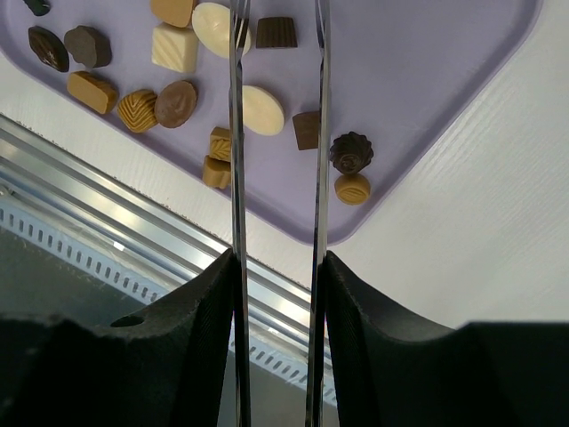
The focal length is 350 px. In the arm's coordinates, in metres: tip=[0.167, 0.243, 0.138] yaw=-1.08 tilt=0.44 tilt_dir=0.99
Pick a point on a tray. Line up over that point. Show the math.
Tray: pixel (412, 60)
Where the gripper would land: (318, 161)
Offset right in the picture ≈ 0.054 m
Offset up in the picture ≈ 0.070 m
Picture right, in the arm's axes = (cos(yaw), sin(yaw)) = (cos(-1.08), sin(-1.08)) = (0.471, -0.882)
Picture up, in the arm's axes = (-sin(yaw), cos(yaw)) = (0.882, 0.471)
Move = offset right × picture right + offset up × picture up = 0.054 × (0.471, -0.882) + 0.070 × (0.882, 0.471) = (0.087, -0.015) m
New position = tip + move = (0.167, 0.243) + (0.087, -0.015) = (0.254, 0.228) m
Length of the move = √(0.087² + (-0.015)²) = 0.088 m
Lined up before the move (within 0.02 m)? 0.088 ≥ 0.02, so no
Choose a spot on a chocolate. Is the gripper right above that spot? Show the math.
Chocolate: pixel (350, 151)
Where the gripper would land: (318, 161)
Offset right in the picture ≈ 0.023 m
Offset up in the picture ≈ 0.013 m
Picture right, in the arm's axes = (cos(yaw), sin(yaw)) = (cos(-1.08), sin(-1.08)) = (0.471, -0.882)
Picture up, in the arm's axes = (-sin(yaw), cos(yaw)) = (0.882, 0.471)
Move = offset right × picture right + offset up × picture up = 0.023 × (0.471, -0.882) + 0.013 × (0.882, 0.471) = (0.022, -0.014) m
New position = tip + move = (0.167, 0.243) + (0.022, -0.014) = (0.189, 0.229) m
Length of the move = √(0.022² + (-0.014)²) = 0.026 m
Lined up (within 0.02 m)? 0.026 ≥ 0.02, so no
